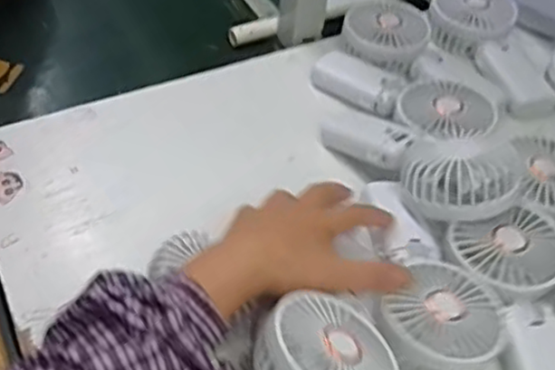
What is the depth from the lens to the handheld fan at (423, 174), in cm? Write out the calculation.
Opposite edges: (322, 144), (522, 182)
Physical span across the line of sight ≈ 17.2 cm
Apparent span = √((522 - 322)² + (182 - 144)²) = 204 px
Focal length ≈ 690 px
Depth = focal length · physical span / apparent span = 690 · 17.2 / 204 = 58.2 cm
